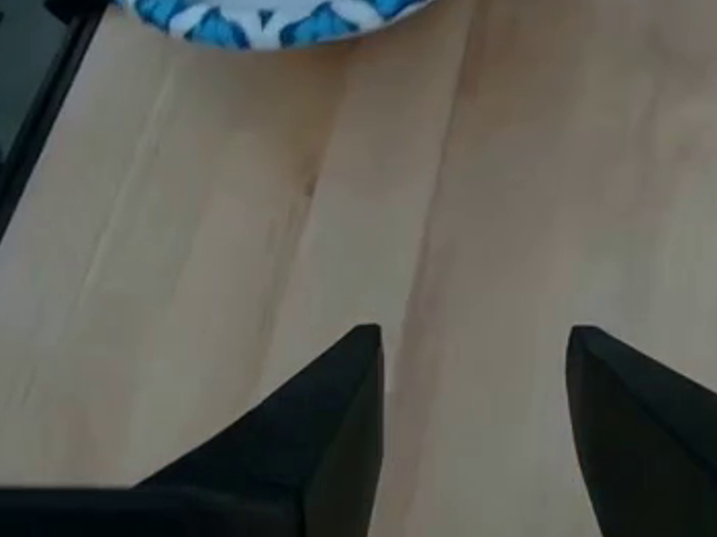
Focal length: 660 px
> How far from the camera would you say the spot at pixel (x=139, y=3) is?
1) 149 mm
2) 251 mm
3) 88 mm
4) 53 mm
2
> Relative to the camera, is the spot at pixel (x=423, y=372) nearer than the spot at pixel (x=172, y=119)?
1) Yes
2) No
1
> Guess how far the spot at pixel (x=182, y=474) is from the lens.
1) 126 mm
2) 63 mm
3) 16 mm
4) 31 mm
2
